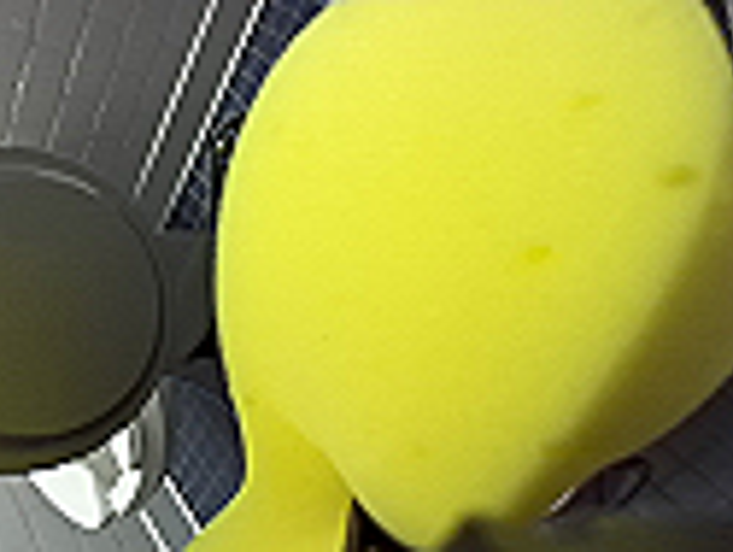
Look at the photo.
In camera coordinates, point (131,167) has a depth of 52 in.
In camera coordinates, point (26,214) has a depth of 8 in.
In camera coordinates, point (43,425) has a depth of 8 in.
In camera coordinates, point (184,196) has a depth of 50 in.
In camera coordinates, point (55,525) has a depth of 43 in.
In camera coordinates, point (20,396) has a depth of 7 in.
